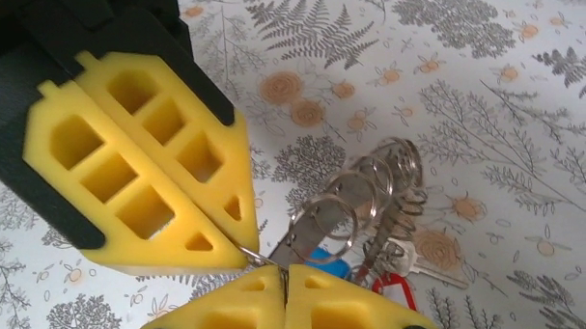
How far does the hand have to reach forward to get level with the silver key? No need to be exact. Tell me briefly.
Looks like 0.11 m.
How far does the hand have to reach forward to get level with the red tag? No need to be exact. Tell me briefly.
Looks like 0.10 m.
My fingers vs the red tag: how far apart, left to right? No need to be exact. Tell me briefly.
Just about 0.07 m to the right.
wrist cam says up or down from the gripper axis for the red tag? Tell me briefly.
Move down in the image.
